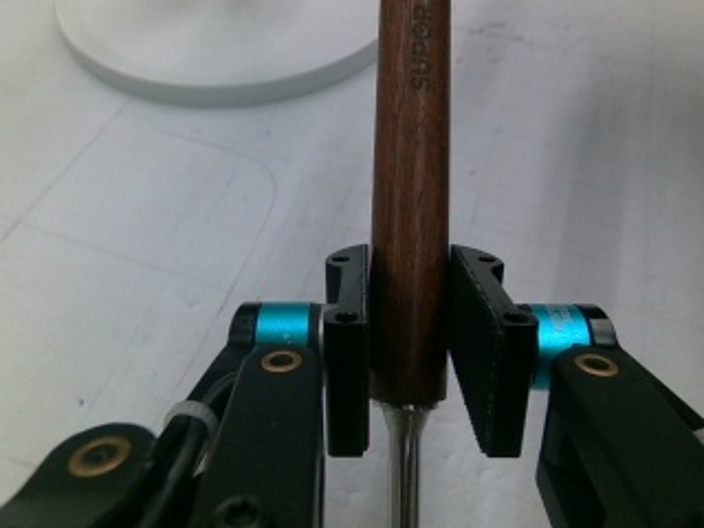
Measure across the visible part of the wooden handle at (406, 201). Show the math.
True size ≈ 1.4 cm
Edge pixels: (374, 201), (446, 202)
Apparent size = √((446 - 374)² + (202 - 201)²) = 72 px
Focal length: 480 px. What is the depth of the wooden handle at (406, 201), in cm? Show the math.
Distance from the camera = focal length × true size / apparent size = 480 × 1.4 / 72 = 9.3 cm
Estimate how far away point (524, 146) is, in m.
0.226
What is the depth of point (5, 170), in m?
0.215
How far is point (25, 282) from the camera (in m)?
0.185
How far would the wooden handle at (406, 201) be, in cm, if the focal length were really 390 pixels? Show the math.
Distance from the camera = focal length × true size / apparent size = 390 × 1.4 / 72 = 7.6 cm
